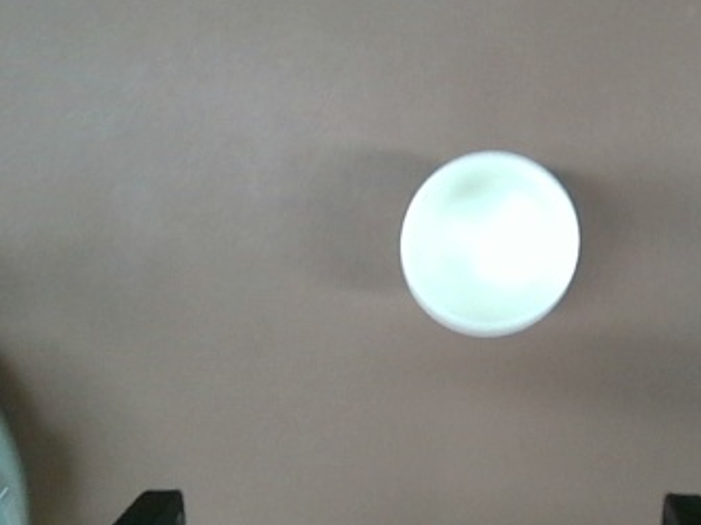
Quick sanity check: the spot at pixel (499,292) more than 60cm out from the camera?
a: Yes
b: No

b

How far is the spot at pixel (359,357) away from the spot at pixel (305,240)?
a: 6.9cm
b: 3.3cm

a

What's the range from the camera to the spot at pixel (589,273)?
a: 20.0cm
b: 42.2cm

b

What's the z-distance of the spot at pixel (15,313) from the camera?
a: 21.4cm
b: 46.1cm

b

Taking depth into account, what's the distance between the spot at pixel (15,313) and the spot at pixel (589,273)?
a: 30.7cm
b: 20.8cm

a

Is the spot at pixel (203,519) more than 19cm from where the picture was taken?
a: Yes
b: No

a

i need the depth for the spot at pixel (305,240)
a: 25.6cm
b: 14.9cm
c: 43.9cm
d: 8.7cm

c

